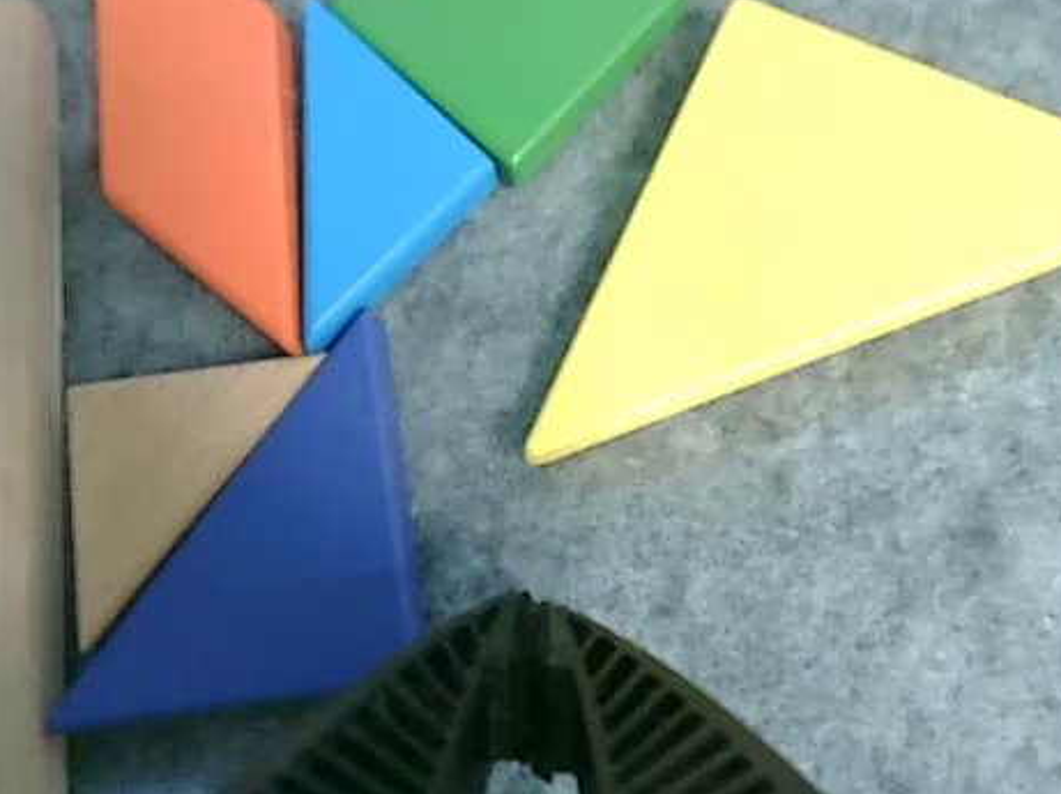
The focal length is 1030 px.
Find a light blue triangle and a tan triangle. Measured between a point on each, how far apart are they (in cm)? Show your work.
Light blue triangle: pixel (376, 164), depth ≈ 13.5 cm
Tan triangle: pixel (153, 466), depth ≈ 13.0 cm
Gap across the image ≈ 4.7 cm
Depth gap = 13.5 − 13.0 = 0.5 cm
Distance = √(gap across the image² + depth gap²) = √(4.7² + 0.5²) = 4.7 cm
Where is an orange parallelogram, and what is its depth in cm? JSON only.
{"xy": [194, 109], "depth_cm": 13.8}
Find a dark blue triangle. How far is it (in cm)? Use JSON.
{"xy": [291, 555], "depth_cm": 12.7}
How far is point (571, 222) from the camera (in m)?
0.142
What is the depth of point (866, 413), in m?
0.137
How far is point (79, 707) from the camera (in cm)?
12.4
